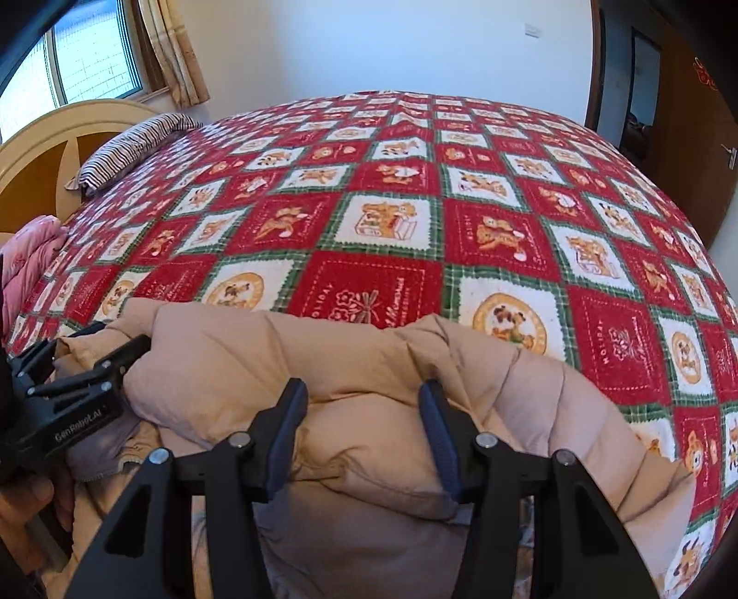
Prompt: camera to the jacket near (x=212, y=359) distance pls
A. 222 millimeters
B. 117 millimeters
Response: B.

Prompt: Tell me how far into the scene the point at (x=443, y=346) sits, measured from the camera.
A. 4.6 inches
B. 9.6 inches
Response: A.

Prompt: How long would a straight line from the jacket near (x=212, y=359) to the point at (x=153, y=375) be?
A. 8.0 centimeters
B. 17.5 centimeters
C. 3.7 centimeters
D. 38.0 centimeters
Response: C.

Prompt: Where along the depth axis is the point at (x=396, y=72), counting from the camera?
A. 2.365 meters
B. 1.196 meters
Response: B.

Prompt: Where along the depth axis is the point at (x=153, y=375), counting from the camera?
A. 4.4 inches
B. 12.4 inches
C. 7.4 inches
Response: A.

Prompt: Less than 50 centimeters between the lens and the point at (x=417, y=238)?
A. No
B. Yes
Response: B.

